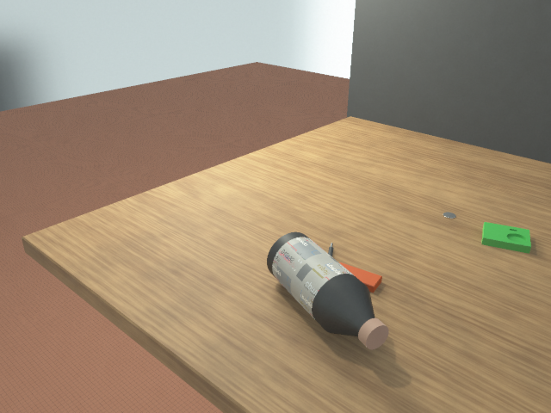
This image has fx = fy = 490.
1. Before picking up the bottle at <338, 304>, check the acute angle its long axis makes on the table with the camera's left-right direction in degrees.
61
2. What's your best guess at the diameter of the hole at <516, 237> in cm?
2.8
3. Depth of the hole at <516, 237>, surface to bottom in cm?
0.5
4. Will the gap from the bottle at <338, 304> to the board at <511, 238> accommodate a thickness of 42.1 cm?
No.
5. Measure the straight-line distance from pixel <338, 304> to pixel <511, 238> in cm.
36.8
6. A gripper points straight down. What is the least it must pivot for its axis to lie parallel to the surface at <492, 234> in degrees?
89
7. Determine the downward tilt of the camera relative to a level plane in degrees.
27
